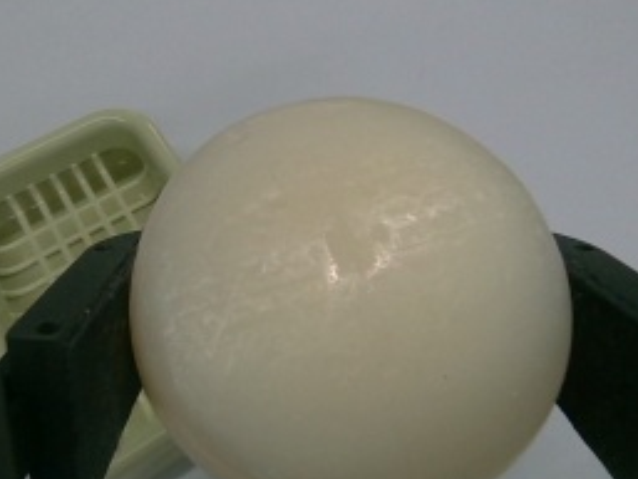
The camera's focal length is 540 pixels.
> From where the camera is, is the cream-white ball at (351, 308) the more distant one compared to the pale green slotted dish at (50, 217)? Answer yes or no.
No.
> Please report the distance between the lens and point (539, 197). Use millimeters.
Roughly 233 mm.
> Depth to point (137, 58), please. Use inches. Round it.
Roughly 10 in.
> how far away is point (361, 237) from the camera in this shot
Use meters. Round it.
Roughly 0.07 m.
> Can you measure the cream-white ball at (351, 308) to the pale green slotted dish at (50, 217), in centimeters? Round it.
Roughly 17 cm.
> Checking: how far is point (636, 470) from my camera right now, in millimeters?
Roughly 75 mm.
